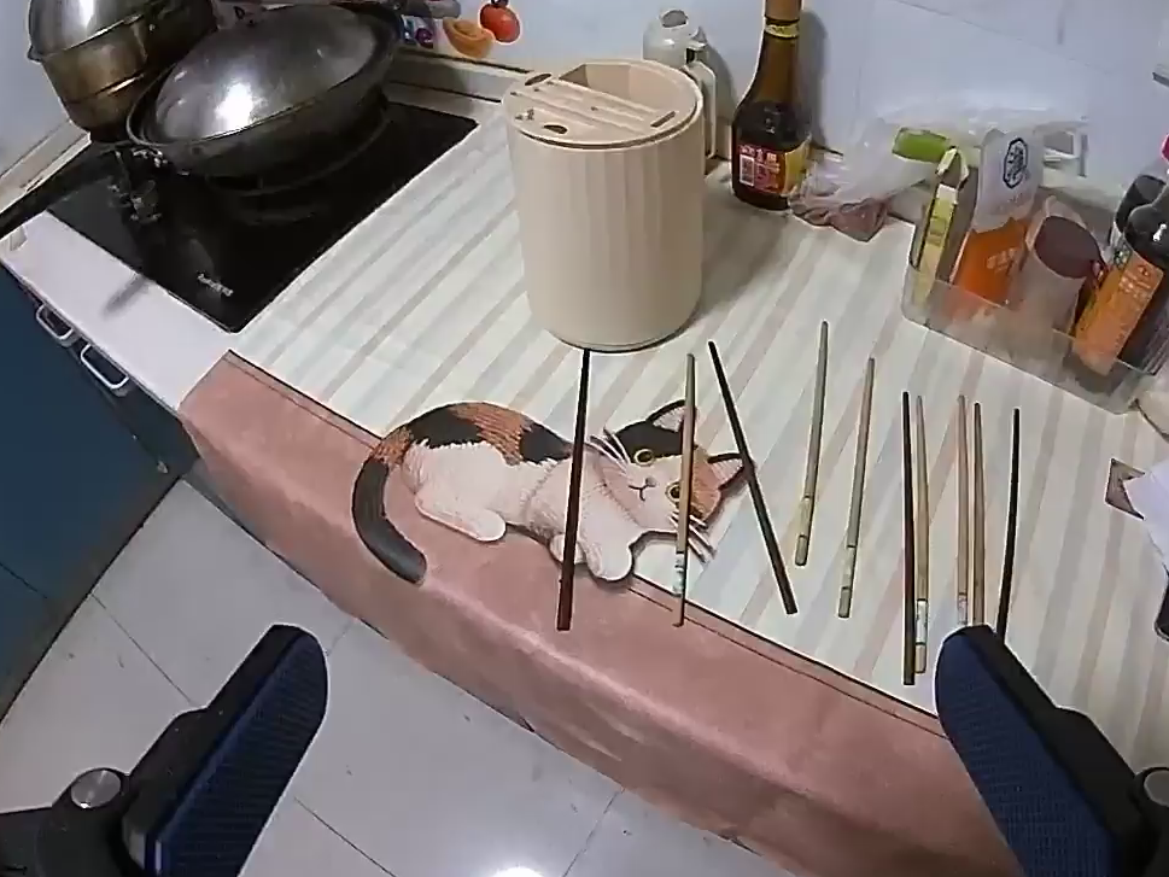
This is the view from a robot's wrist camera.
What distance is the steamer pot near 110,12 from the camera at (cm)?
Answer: The steamer pot near 110,12 sits 71 centimetres from the camera.
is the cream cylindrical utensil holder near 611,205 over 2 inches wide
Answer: Yes
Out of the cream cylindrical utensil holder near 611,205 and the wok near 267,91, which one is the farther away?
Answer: Depth comparison of the cream cylindrical utensil holder near 611,205 and the wok near 267,91: the farther is the wok.
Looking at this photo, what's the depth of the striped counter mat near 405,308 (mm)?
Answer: The estimated depth of the striped counter mat near 405,308 from the camera is 677 millimetres.
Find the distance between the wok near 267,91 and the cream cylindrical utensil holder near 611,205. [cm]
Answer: The distance from the wok near 267,91 to the cream cylindrical utensil holder near 611,205 is 46 centimetres.
